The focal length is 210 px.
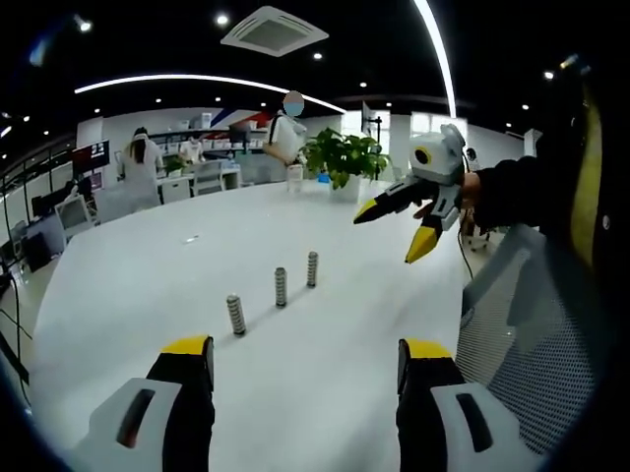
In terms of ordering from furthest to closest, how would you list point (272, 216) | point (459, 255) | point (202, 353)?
point (272, 216)
point (459, 255)
point (202, 353)

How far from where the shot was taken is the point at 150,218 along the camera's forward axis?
25.65 inches

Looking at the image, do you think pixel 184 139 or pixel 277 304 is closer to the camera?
pixel 277 304

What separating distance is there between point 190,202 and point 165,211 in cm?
16.9

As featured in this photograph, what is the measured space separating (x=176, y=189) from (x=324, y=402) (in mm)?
2927

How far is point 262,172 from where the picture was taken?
3.13 meters

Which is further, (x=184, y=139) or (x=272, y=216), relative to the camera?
(x=184, y=139)

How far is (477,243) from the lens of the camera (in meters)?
2.54

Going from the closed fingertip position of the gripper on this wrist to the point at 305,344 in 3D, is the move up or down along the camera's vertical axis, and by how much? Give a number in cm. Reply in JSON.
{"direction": "down", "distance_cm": 5.7}

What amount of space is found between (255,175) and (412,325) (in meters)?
3.23

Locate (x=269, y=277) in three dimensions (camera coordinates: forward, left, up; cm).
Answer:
(34.3, 7.0, -5.8)

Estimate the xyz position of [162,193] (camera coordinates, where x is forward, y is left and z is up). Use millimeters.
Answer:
(2171, 1937, 658)

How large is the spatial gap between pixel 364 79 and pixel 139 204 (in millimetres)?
4644

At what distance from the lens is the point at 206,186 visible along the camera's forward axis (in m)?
2.67

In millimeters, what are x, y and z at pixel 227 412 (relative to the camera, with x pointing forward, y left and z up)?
(130, 75, -152)

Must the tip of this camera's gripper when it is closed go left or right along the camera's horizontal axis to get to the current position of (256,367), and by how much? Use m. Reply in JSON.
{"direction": "left", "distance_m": 0.060}

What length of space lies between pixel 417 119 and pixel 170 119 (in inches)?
248.24

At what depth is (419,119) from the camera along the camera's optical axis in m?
4.09

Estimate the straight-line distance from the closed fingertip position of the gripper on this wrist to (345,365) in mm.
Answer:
109

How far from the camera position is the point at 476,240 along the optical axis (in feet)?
8.64

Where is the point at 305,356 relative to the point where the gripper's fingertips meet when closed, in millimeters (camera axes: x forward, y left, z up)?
(87, 9, -64)

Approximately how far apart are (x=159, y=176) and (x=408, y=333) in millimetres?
4123

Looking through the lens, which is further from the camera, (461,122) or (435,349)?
(461,122)

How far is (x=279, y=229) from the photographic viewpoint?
55.6 cm

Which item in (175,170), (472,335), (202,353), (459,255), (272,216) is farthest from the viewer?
(175,170)

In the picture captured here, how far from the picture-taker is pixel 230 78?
2765 mm

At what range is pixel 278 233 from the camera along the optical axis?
0.53 metres
